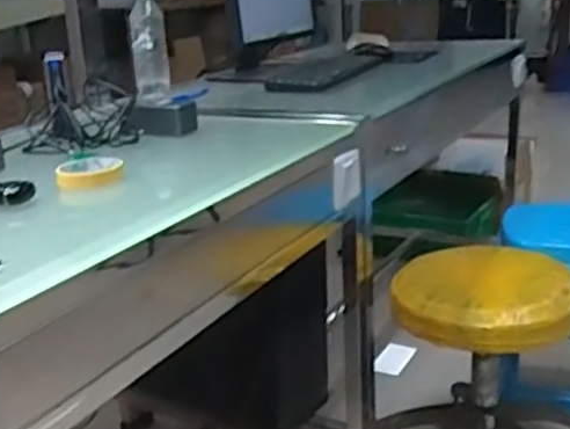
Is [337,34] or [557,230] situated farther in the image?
[337,34]

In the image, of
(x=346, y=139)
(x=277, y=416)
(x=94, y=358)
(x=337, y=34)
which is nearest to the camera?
(x=94, y=358)

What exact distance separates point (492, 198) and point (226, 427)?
4.231ft

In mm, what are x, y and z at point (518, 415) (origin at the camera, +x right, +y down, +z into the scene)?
(411, 355, 1350)

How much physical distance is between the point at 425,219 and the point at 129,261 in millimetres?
1816

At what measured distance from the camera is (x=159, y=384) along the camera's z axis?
1.62 m

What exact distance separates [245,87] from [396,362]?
112.4 cm

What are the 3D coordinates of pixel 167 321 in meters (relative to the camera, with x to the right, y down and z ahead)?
(-0.127, 0.116, 0.812)

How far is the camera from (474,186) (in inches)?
92.57

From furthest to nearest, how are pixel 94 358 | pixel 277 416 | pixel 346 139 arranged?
pixel 277 416
pixel 346 139
pixel 94 358

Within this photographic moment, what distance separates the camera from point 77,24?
4.435 ft

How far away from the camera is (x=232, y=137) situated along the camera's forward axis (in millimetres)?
1508

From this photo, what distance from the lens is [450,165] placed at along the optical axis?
271.0 centimetres

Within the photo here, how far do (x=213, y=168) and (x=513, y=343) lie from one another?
2.169 ft

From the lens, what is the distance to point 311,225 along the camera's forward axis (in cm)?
108.4

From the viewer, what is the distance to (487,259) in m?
1.32

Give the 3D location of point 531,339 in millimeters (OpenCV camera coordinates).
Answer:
(377, 191, 1178)

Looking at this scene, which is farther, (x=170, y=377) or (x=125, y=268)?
(x=170, y=377)

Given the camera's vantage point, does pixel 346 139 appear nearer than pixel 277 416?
Yes

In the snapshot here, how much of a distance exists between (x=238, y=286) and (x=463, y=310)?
1.316 feet

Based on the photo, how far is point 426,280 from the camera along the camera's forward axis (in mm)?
1277

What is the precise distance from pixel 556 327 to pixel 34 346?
2.748ft

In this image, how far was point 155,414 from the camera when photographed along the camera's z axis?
5.355 ft
